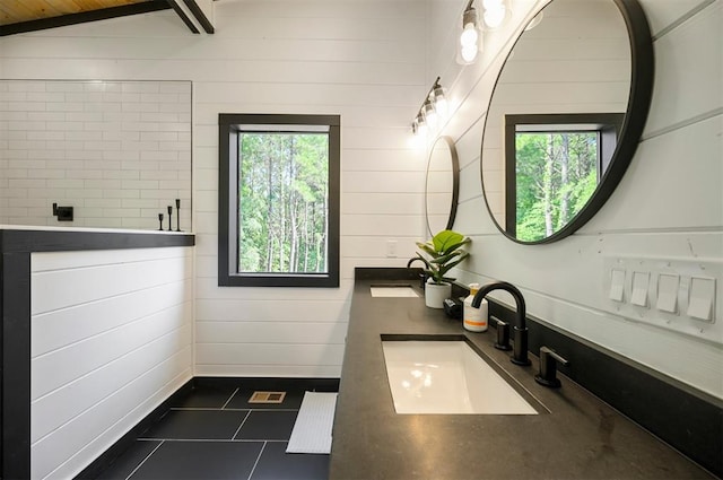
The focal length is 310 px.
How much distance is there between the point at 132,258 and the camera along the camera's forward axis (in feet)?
5.96

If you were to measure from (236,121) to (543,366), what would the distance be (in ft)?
8.47

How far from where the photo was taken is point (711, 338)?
0.47 m

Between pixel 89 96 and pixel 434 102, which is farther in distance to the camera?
pixel 89 96

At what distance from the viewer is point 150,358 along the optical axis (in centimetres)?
200

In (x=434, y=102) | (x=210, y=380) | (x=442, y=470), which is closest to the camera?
(x=442, y=470)

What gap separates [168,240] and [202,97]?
1194mm

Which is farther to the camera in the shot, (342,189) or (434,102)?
(342,189)

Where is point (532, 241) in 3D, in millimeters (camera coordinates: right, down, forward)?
(525, 3, 959)

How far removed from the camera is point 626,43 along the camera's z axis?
614mm

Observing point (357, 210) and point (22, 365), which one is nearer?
point (22, 365)

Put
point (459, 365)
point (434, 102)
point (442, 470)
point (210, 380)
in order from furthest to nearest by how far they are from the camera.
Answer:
point (210, 380) → point (434, 102) → point (459, 365) → point (442, 470)

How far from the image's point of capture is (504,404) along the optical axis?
0.76m

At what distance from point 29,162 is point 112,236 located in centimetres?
172

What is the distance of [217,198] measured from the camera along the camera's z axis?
8.19ft

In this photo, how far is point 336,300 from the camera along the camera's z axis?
252 centimetres

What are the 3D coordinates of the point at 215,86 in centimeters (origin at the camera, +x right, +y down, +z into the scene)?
(-117, -123, 250)

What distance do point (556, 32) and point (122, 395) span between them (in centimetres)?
250

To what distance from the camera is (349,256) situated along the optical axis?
2539 millimetres

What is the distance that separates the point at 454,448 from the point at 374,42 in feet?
9.21

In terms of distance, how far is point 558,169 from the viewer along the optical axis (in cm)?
83

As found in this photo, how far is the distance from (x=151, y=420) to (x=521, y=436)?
2296 millimetres

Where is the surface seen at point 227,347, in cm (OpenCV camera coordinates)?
(-107, 85, 249)
